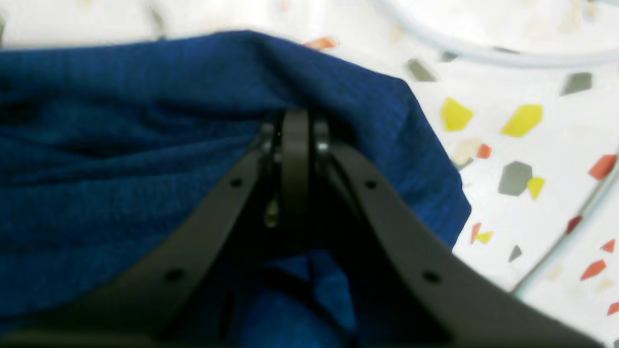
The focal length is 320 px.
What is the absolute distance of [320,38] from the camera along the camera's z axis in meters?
0.104

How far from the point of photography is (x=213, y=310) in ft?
0.208

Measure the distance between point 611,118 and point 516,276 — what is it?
7.1 centimetres

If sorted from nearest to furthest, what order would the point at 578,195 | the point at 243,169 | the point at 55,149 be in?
the point at 243,169 → the point at 55,149 → the point at 578,195

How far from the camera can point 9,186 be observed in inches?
4.29

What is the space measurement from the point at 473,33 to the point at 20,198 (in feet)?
0.545

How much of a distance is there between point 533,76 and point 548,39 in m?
0.013

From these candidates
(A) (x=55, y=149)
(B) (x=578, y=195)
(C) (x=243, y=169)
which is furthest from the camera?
(B) (x=578, y=195)

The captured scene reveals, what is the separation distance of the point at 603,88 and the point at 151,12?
0.518 ft

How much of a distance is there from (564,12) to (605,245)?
0.319ft

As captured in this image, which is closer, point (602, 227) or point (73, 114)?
point (73, 114)

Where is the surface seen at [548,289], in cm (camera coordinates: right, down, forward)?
(10.3, 5.0, 14.2)

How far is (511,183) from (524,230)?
0.073ft

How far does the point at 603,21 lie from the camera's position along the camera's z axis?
109 mm

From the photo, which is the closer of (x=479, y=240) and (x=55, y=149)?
(x=55, y=149)

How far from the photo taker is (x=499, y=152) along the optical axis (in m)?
0.121

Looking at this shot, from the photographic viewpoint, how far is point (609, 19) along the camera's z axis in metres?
0.109

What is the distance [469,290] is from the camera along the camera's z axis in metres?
0.055

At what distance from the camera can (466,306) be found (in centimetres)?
5.2

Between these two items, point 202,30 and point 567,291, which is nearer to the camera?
point 202,30

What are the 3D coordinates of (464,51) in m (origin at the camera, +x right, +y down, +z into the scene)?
(0.053, -0.042, 0.109)

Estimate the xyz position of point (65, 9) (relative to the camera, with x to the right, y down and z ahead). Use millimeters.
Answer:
(-76, -52, 96)

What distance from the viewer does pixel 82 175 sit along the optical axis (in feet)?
0.366
